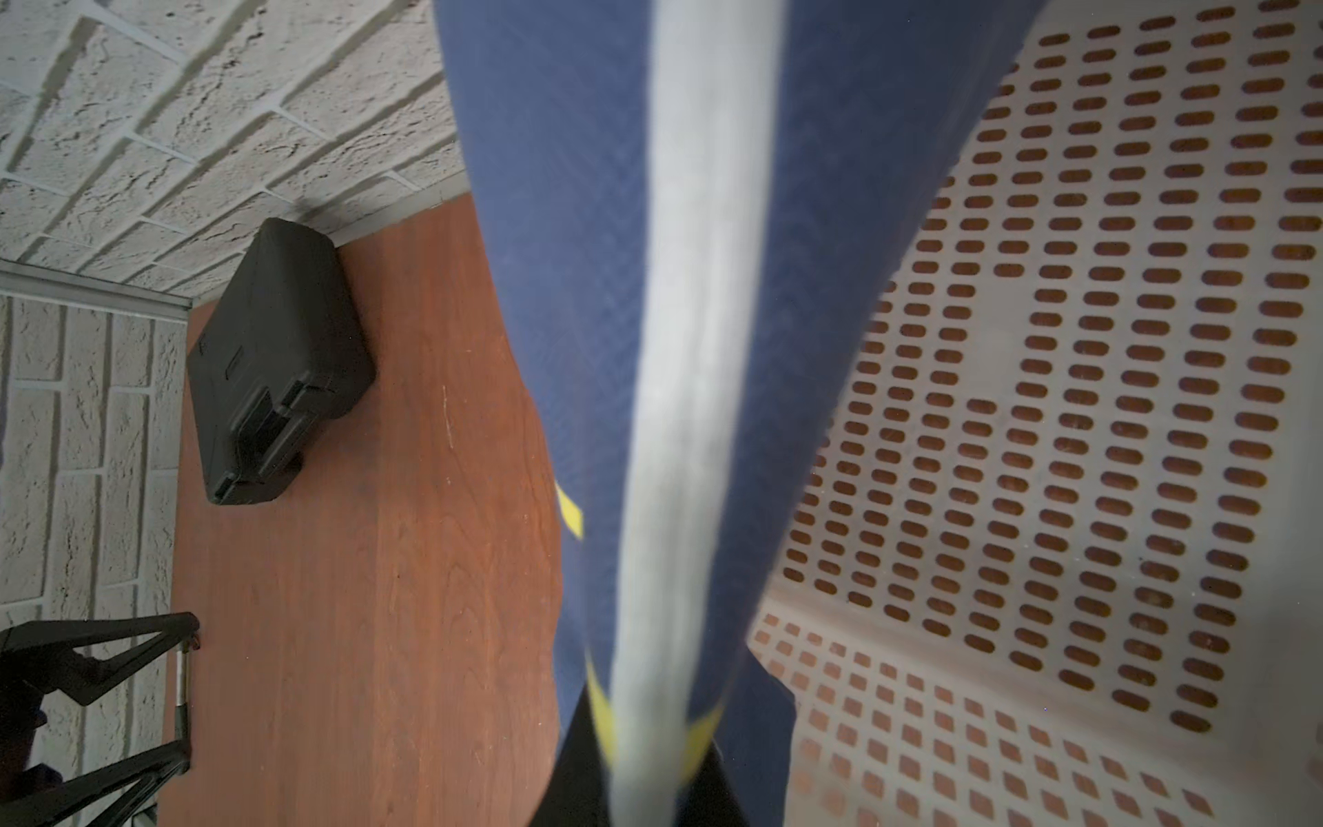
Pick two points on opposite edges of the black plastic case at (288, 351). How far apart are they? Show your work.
Actual size ~ 26.7 cm
Endpoints: (208, 496), (339, 262)
Size in pixels = sqrt((339 - 208)**2 + (496 - 262)**2) = 268 px
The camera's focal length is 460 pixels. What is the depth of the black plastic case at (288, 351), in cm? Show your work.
Depth = focal length * actual size / size in pixels = 460 * 26.7 / 268 = 45.8 cm
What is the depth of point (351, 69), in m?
0.328
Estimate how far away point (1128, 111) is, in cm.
19.2
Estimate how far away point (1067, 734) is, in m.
0.190
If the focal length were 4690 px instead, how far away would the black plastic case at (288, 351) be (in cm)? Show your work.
Depth = focal length * actual size / size in pixels = 4690 * 26.7 / 268 = 467.2 cm
